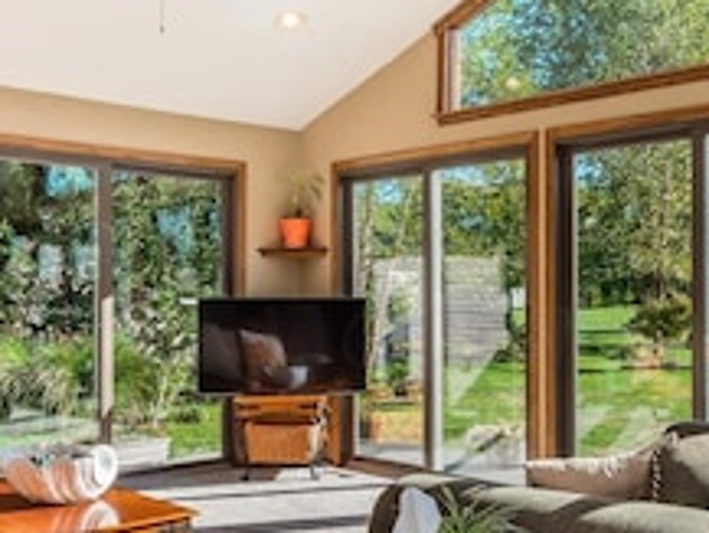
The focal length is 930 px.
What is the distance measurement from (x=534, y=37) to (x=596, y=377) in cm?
203

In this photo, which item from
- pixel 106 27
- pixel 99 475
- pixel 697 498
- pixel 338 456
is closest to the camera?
pixel 697 498

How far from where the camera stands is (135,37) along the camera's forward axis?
18.9 feet

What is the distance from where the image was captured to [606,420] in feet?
16.4

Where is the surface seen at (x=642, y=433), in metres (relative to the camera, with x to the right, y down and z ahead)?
(1.55, 0.90, 4.79)

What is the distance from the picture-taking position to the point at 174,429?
673cm

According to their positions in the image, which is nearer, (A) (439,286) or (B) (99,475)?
(B) (99,475)

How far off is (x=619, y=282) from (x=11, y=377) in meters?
3.66

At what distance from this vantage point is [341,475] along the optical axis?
6.41m

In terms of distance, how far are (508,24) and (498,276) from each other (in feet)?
4.95

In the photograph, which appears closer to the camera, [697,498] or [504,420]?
[697,498]

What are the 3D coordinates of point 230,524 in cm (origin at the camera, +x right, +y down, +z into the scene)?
(-62, 137, 508)

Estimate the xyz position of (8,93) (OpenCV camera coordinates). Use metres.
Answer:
(-1.93, -0.98, 6.08)

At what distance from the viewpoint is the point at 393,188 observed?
6.52 metres

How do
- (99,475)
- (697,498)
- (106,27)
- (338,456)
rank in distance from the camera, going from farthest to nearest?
1. (338,456)
2. (106,27)
3. (99,475)
4. (697,498)

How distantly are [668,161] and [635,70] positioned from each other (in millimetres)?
536

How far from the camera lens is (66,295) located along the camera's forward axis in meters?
6.34

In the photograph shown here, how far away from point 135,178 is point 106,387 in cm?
138

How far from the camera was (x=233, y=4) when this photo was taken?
5546 millimetres

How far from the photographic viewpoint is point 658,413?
472cm

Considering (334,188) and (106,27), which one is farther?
(334,188)

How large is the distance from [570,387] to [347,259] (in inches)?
87.1

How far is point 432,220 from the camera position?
20.4 ft
